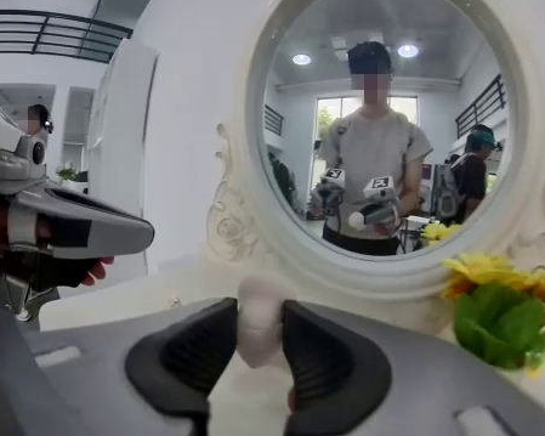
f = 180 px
Relative to the camera, the pale pink makeup sponge @ (260, 318) sits at a depth of 0.102 m.
Relative to the camera, point (397, 309) sits at a depth of 0.229 m.
Relative to the camera, point (159, 232) sits at a depth of 0.868 m.
Relative to the camera, point (106, 136) sits at a depth of 0.751 m.
Relative to the camera, point (376, 261) sits at a depth of 0.256 m.
Relative to the camera, point (273, 55) sits at a depth of 0.313 m.
